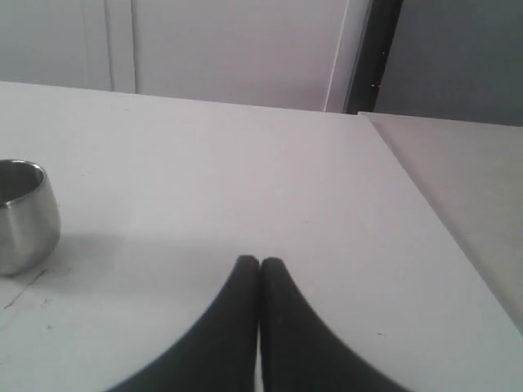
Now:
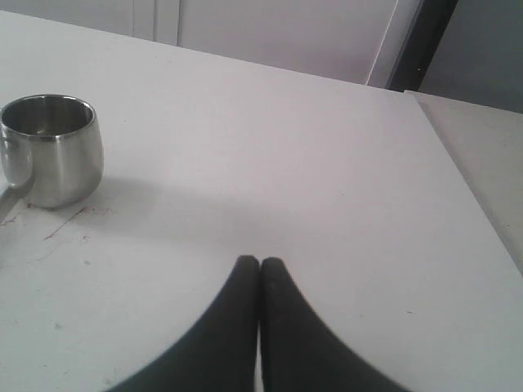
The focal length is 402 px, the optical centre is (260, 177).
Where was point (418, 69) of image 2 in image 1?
[369, 90]
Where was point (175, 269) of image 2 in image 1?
[141, 323]
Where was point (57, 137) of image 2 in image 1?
[8, 203]
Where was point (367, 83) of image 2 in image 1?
[324, 110]
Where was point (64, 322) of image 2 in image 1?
out of view
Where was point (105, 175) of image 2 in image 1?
[62, 233]
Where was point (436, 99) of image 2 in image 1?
[390, 117]
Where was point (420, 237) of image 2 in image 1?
[384, 255]
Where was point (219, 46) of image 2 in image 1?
[176, 88]
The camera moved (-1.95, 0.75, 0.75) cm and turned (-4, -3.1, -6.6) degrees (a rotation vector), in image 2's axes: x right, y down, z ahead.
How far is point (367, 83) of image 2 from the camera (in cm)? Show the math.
Same point in image 1: (324, 110)
Lens distortion: small
Corrected for the turn = (324, 110) rotated by (4, 3.1, 6.6) degrees = (357, 89)
Parallax in x = 357 − 367 = -10 px
Pixels from centre = 357 − 260 = 97 px
Depth = (focal length × move right − pixels from centre × move ahead) / parallax = (402 × (-1.95) − 97 × 0.75) / (-10) = (-783.9 − 72.75) / (-10) = -856.65 / (-10) = 85.7 cm
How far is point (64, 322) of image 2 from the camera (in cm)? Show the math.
Same point in image 1: out of view, so can't triangulate
Depth ≈ 27.9 cm
